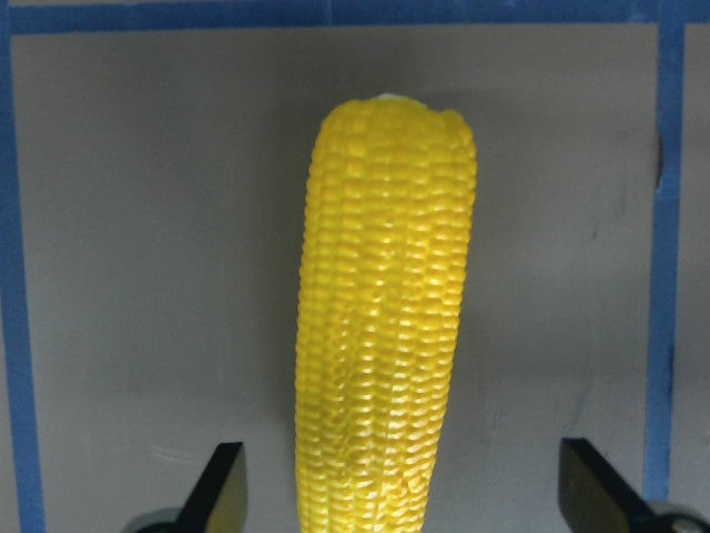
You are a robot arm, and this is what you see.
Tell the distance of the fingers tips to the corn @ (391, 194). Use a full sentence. The Euclidean distance from the gripper fingertips to the corn is 80 mm.
